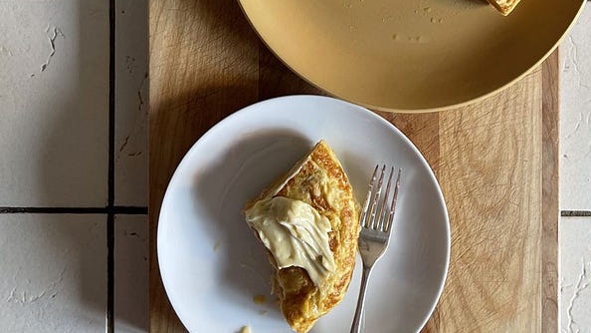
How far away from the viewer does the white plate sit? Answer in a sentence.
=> Seen from the camera, the white plate lies at a depth of 84 cm.
